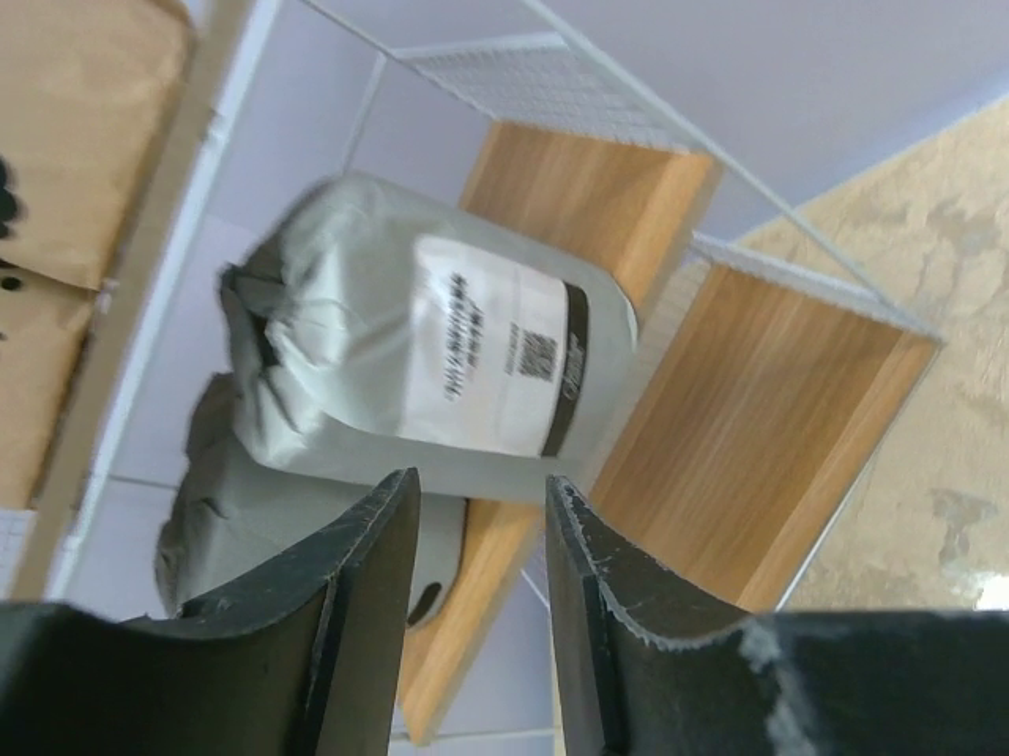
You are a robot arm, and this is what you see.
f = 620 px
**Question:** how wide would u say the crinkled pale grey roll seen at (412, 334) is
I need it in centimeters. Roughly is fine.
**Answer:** 10 centimeters

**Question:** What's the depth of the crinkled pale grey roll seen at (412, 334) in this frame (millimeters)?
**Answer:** 181 millimeters

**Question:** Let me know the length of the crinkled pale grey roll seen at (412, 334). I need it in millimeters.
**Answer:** 149 millimeters

